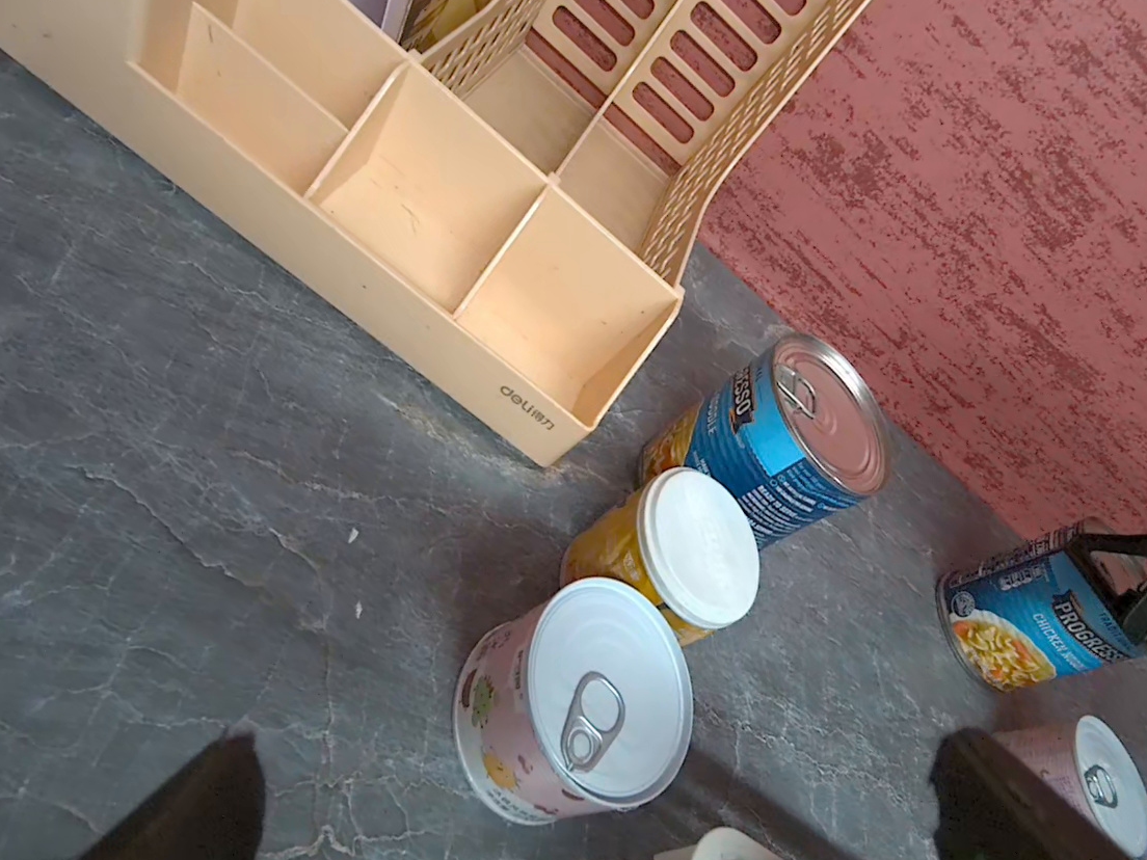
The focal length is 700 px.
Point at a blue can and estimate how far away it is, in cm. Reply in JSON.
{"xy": [1031, 620], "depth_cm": 46.7}
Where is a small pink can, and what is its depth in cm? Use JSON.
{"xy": [574, 702], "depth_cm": 25.0}
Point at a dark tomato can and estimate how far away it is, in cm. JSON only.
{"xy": [788, 434], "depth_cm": 32.4}
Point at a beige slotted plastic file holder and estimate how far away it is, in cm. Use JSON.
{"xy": [470, 209], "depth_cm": 35.0}
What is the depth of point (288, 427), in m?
0.302
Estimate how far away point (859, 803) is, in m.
0.389
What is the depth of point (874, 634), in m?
0.466
